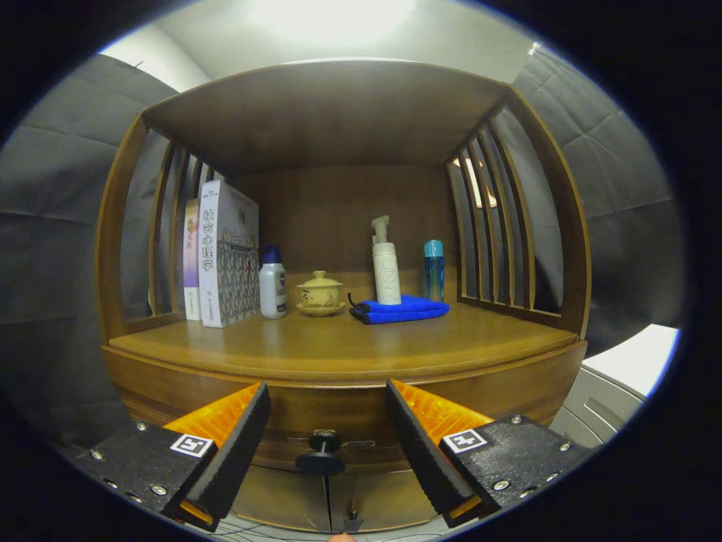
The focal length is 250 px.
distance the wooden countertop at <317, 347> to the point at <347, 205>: 38cm.
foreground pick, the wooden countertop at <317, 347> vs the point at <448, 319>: The wooden countertop at <317, 347>.
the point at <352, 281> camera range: 51cm.
